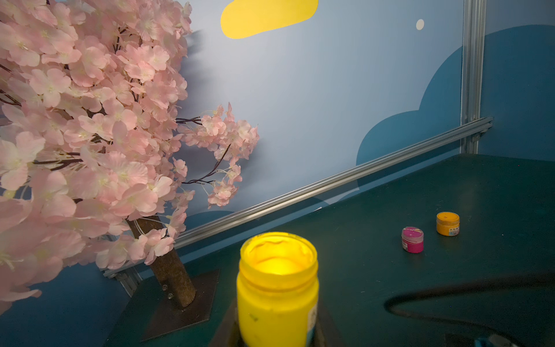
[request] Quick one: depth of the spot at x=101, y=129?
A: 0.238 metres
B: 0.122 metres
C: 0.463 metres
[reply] A
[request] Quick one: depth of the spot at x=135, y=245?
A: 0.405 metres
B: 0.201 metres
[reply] B
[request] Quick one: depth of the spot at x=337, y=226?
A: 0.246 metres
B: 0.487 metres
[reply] B
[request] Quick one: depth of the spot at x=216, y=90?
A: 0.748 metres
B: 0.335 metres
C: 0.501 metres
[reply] C
